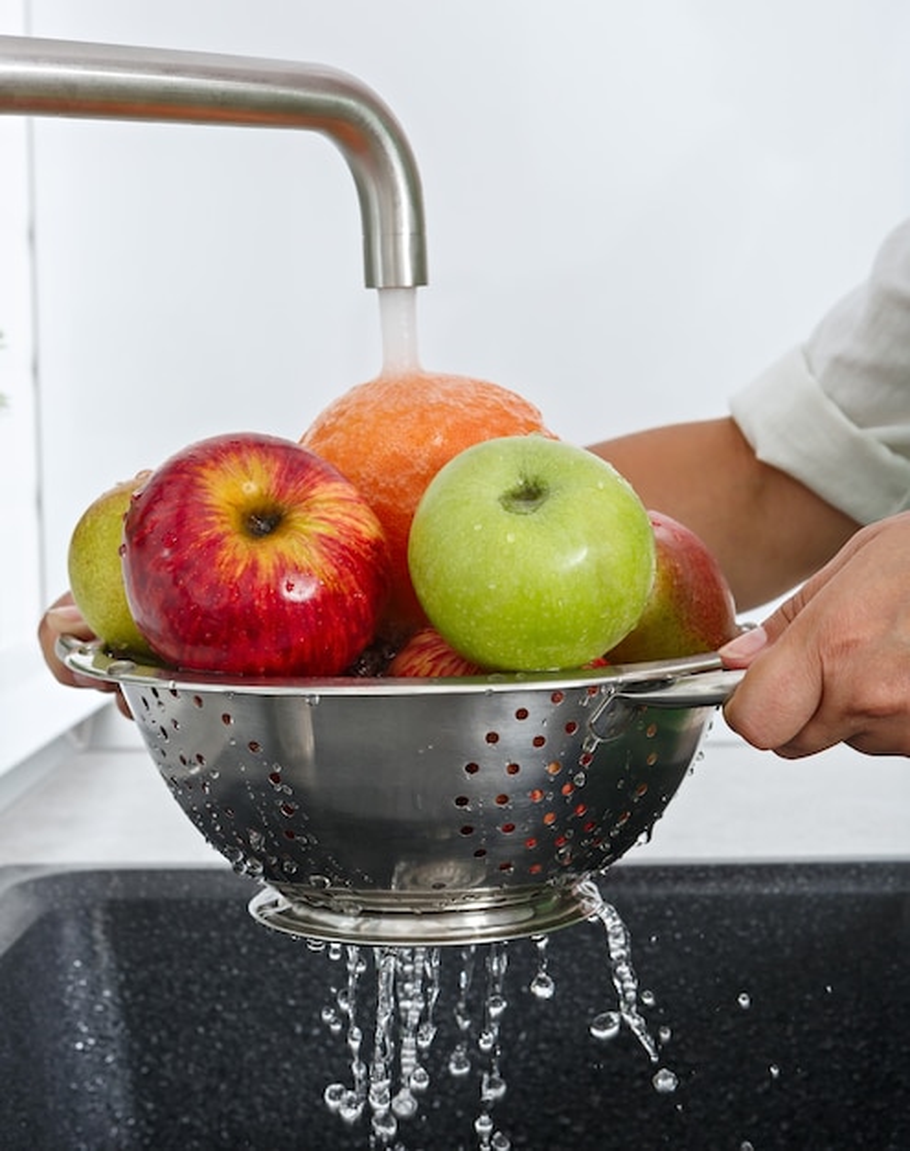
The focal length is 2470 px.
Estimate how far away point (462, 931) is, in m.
0.779
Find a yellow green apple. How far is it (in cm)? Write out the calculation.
Pixel: (532, 554)
Edge pixels: (414, 519), (649, 591)
Size in pixels = √((649 - 414)² + (591 - 519)²) = 246 px
Real size ≈ 7.5 cm
Distance = focal length × real size / size in pixels = 2470 × 7.5 / 246 = 75.3 cm
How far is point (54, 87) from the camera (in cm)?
73.6
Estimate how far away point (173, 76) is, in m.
0.747
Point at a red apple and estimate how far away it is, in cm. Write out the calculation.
Pixel: (254, 559)
Edge pixels: (125, 517), (383, 605)
Size in pixels = √((383 - 125)² + (605 - 517)²) = 273 px
Real size ≈ 8.4 cm
Distance = focal length × real size / size in pixels = 2470 × 8.4 / 273 = 76.0 cm
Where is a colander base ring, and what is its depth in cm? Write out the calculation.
Pixel: (423, 922)
Edge pixels: (258, 922), (589, 914)
Size in pixels = √((589 - 258)² + (922 - 914)²) = 331 px
Real size ≈ 10.5 cm
Distance = focal length × real size / size in pixels = 2470 × 10.5 / 331 = 78.4 cm
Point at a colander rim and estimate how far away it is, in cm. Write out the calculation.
Pixel: (372, 686)
Edge pixels: (57, 653), (714, 670)
Size in pixels = √((714 - 57)² + (670 - 653)²) = 657 px
Real size ≈ 19.5 cm
Distance = focal length × real size / size in pixels = 2470 × 19.5 / 657 = 73.3 cm
